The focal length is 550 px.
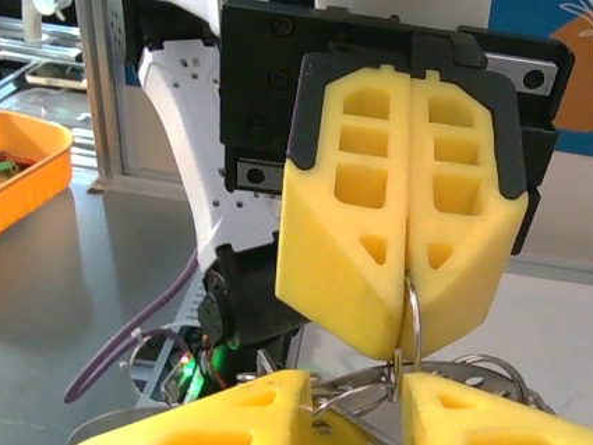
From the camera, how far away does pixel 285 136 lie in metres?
0.164

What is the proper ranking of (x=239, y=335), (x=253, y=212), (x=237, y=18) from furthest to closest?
1. (x=253, y=212)
2. (x=239, y=335)
3. (x=237, y=18)

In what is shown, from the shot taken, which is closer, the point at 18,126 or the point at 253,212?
the point at 253,212

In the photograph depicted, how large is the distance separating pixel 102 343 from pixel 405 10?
475 millimetres

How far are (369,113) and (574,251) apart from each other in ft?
2.473

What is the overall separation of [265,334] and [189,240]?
0.279 metres

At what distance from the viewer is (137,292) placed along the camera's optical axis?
598 mm

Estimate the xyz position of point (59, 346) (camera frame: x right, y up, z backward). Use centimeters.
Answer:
(-21.8, -11.5, -53.4)

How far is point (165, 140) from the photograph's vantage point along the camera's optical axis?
74.9 cm

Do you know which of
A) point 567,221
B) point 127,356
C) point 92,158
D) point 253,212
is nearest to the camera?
point 253,212

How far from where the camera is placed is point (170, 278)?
2.032 feet

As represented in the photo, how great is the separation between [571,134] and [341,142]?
65.2 centimetres

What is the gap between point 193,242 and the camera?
0.672 meters

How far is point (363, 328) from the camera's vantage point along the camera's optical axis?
0.329 feet

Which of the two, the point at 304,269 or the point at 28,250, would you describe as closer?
the point at 304,269

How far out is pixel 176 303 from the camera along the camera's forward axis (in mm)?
593

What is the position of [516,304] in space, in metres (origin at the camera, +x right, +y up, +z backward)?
(0.260, -0.098, -0.628)

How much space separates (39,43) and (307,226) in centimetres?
116.7

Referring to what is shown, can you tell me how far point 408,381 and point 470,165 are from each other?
4.8cm

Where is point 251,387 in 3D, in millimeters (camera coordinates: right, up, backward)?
(-7, -25, -85)

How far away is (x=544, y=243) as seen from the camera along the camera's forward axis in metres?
0.766

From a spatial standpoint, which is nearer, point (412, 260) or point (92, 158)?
point (412, 260)

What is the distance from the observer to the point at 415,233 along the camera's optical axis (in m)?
0.101
